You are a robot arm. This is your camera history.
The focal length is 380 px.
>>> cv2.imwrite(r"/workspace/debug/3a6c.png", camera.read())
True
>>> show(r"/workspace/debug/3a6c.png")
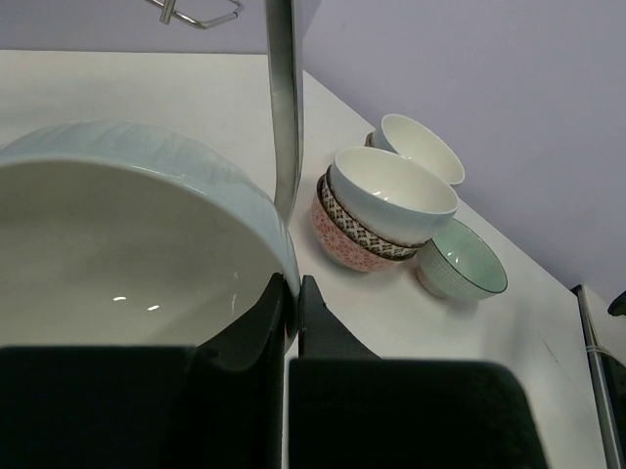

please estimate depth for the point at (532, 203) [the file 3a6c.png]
About 68 cm

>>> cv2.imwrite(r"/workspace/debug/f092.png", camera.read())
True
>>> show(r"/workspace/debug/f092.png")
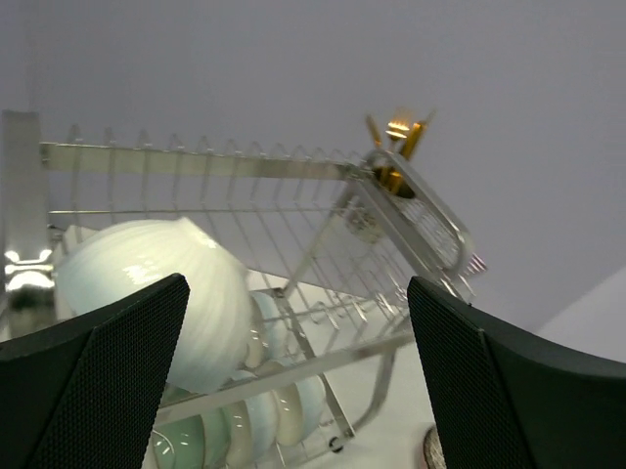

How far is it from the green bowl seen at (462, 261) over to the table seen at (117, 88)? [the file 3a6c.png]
About 43 cm

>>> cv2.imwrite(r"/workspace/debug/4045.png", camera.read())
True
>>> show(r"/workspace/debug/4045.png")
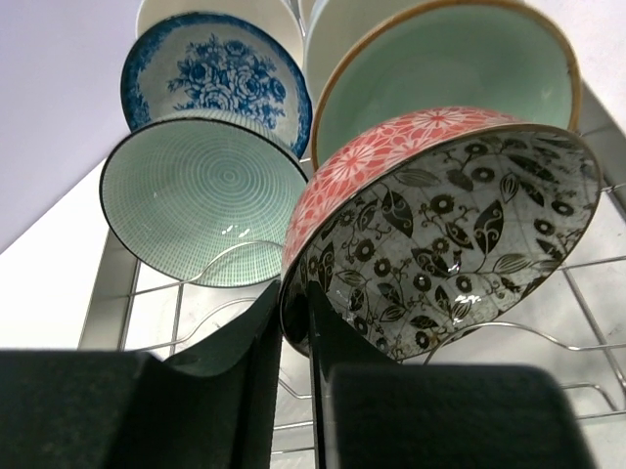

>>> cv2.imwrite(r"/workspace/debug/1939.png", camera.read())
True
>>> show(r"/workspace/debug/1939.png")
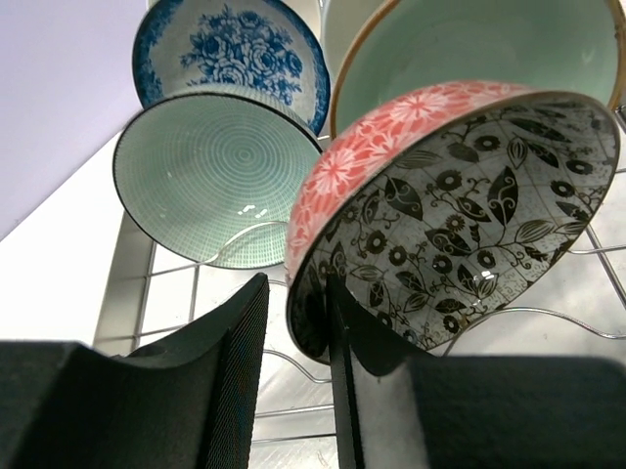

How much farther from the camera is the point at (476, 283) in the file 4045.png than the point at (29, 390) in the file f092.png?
11 cm

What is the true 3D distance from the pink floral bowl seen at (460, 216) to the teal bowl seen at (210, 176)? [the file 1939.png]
About 14 cm

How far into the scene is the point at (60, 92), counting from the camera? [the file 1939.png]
About 37 cm

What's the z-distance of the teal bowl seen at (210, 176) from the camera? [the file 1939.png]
About 22 cm

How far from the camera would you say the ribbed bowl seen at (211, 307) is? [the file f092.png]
About 20 cm

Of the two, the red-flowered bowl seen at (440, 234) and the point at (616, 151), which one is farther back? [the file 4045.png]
The point at (616, 151)

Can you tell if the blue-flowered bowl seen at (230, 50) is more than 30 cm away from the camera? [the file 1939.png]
No

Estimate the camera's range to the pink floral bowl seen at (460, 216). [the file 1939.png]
About 18 cm

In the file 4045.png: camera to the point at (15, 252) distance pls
About 38 cm

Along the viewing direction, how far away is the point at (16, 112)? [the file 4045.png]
About 35 cm

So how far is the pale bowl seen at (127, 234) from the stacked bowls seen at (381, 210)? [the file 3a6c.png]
About 20 cm

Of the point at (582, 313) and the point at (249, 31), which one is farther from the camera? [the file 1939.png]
The point at (249, 31)

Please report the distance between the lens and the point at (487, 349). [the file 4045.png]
About 21 cm

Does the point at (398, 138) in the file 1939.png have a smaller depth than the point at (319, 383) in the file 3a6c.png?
No

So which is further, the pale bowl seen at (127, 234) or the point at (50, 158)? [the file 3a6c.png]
The pale bowl seen at (127, 234)

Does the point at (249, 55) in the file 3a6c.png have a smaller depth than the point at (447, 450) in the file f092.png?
No

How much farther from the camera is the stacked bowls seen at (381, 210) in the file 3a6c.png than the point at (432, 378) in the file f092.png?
18 cm

